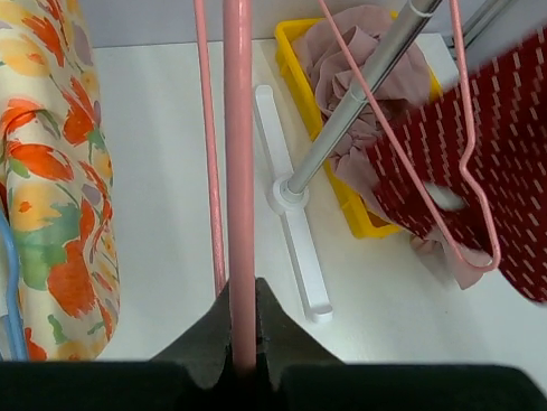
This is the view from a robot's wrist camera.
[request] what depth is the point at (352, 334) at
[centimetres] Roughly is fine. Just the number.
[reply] 59
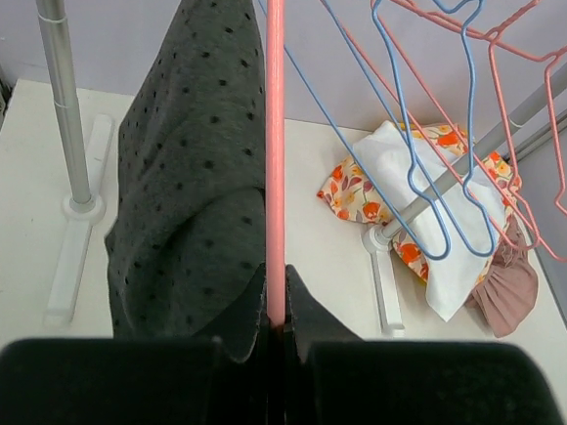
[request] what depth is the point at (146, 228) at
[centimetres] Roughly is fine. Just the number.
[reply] 18
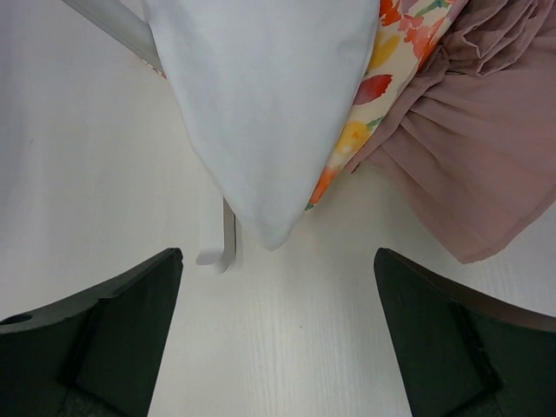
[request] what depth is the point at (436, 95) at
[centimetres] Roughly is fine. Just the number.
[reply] 23
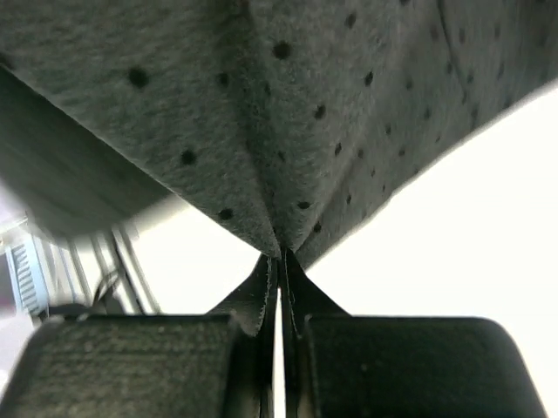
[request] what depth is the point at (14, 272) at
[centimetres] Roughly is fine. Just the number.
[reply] 46
